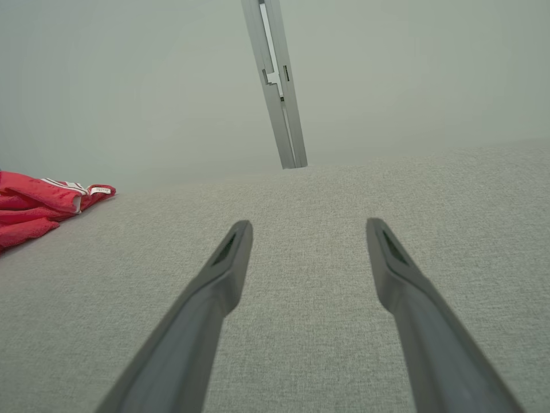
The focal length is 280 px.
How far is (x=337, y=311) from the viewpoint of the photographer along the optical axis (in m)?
0.221

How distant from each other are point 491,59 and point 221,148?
0.689m

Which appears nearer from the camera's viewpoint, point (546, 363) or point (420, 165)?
point (546, 363)

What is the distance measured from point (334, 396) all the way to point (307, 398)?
17 mm

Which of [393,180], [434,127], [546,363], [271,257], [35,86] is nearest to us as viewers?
[546,363]

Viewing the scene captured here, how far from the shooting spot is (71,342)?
0.868 ft

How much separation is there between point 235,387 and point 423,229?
21.7cm

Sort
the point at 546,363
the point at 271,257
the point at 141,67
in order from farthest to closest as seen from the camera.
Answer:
the point at 141,67
the point at 271,257
the point at 546,363

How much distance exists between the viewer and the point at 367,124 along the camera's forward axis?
2.291ft

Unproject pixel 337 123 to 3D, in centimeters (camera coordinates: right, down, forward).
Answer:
(16.1, -21.2, 71.5)

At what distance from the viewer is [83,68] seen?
767 millimetres

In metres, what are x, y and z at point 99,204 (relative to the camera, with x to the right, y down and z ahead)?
(-0.320, -0.004, 0.540)

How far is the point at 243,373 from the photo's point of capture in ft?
0.664

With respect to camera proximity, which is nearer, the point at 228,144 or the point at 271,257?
the point at 271,257

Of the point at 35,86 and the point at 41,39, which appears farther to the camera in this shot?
the point at 35,86

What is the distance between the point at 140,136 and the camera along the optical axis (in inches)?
33.22

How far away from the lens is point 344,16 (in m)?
0.589

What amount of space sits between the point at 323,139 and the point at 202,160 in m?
0.360

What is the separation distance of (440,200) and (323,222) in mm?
135

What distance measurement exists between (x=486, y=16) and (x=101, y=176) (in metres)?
1.113

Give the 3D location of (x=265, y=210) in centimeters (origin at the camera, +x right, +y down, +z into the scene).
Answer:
(-1.1, 0.5, 36.8)

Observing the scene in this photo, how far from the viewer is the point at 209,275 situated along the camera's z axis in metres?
0.083

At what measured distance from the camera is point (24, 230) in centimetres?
45.5
